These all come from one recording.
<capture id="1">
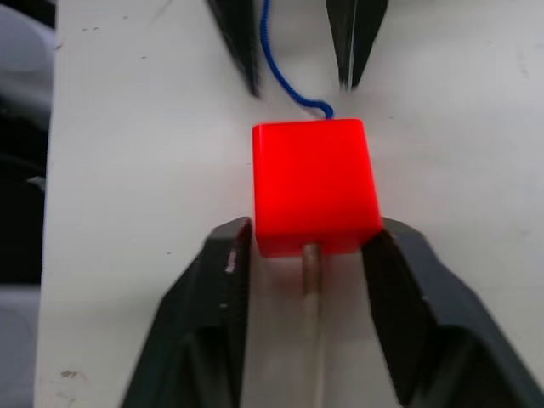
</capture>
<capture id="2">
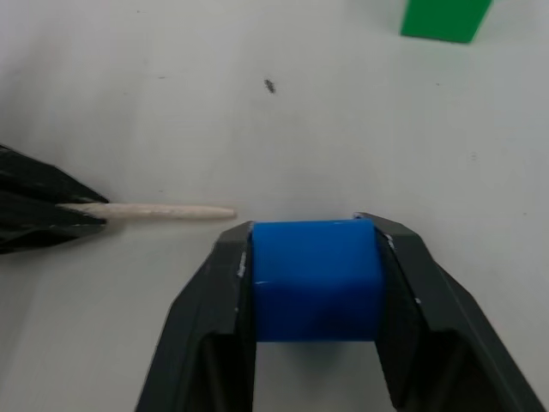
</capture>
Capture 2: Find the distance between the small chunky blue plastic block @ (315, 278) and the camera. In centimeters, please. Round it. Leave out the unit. 7
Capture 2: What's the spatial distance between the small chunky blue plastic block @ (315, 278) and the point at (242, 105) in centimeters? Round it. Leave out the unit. 8
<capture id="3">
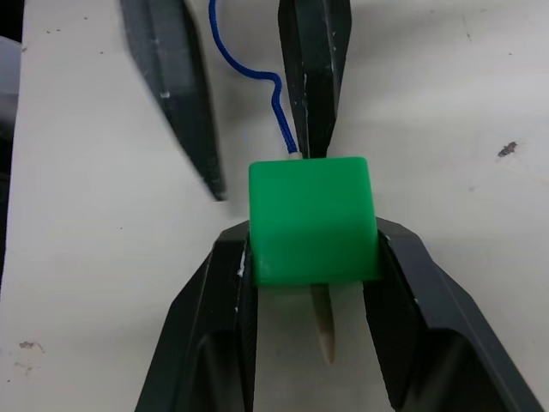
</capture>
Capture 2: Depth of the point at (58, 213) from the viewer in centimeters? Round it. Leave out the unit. 10
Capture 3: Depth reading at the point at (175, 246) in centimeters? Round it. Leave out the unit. 10
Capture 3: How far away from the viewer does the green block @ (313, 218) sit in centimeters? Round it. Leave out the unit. 7
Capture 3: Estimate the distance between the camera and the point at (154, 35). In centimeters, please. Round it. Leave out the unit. 7
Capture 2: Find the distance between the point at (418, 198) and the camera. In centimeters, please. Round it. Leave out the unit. 11
